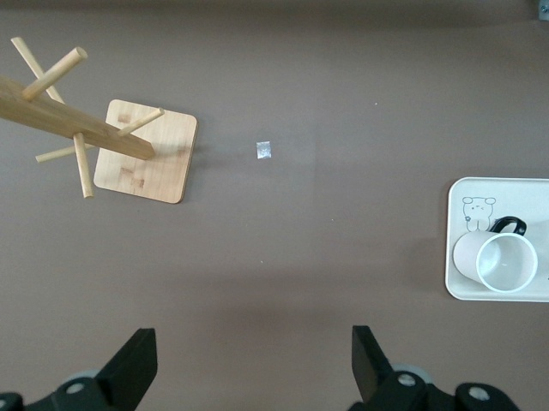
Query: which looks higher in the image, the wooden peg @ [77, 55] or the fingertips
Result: the wooden peg @ [77, 55]
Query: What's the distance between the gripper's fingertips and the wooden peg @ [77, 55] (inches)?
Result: approximately 10.1 in
